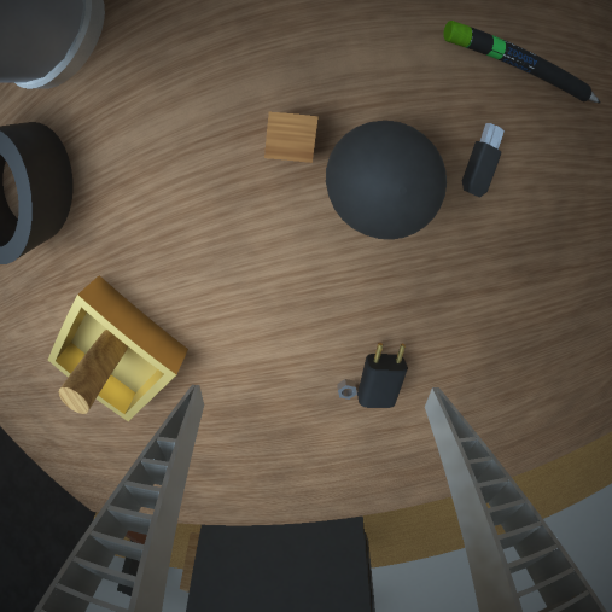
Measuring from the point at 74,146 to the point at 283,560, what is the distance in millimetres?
1415

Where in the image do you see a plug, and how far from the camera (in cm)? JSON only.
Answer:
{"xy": [382, 378], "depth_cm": 25.1}

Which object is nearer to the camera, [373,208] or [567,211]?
[373,208]

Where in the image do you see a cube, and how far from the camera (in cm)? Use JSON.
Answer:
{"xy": [290, 137], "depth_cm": 16.0}

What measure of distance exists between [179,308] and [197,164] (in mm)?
113

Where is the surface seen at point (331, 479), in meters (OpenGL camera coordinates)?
(0.033, -0.222, -0.373)

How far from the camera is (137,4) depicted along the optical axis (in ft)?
0.416

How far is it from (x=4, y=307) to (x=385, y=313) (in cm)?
39.0

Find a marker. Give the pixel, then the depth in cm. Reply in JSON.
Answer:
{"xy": [517, 59], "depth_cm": 13.5}

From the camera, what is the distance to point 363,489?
0.390 m

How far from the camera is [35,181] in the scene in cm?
14.8

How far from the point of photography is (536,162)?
18.2 centimetres

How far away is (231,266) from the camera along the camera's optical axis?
0.745 ft

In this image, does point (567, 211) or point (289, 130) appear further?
point (567, 211)

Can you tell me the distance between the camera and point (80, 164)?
183 millimetres

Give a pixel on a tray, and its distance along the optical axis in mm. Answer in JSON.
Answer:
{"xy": [128, 331], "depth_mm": 223}

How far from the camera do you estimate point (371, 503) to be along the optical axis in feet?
1.366

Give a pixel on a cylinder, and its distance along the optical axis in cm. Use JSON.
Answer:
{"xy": [92, 372], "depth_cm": 20.8}

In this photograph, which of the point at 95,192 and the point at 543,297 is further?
the point at 543,297

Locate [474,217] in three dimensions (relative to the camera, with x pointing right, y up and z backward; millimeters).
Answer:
(122, 64, -207)

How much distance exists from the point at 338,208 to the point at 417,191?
0.042 meters

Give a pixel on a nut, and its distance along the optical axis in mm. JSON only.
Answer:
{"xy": [349, 391], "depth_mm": 286}

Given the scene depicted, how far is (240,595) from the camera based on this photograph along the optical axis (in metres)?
0.894
